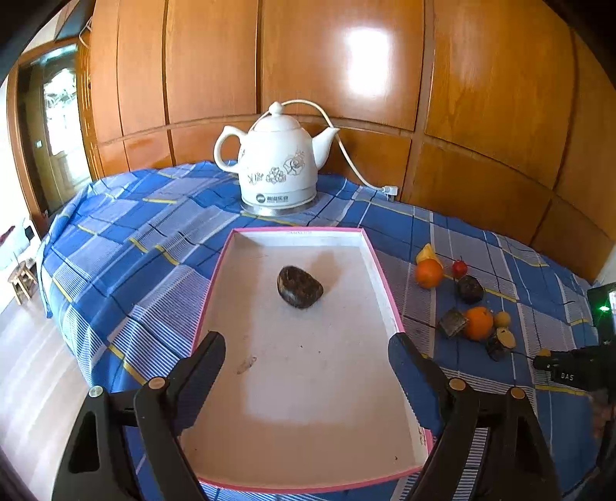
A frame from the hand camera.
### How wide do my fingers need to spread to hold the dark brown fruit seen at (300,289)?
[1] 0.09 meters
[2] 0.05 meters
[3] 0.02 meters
[2]

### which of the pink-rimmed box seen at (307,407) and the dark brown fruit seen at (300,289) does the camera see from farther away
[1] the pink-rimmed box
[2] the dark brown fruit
[2]

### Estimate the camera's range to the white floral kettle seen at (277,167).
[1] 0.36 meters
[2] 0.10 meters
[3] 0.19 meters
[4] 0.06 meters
[1]

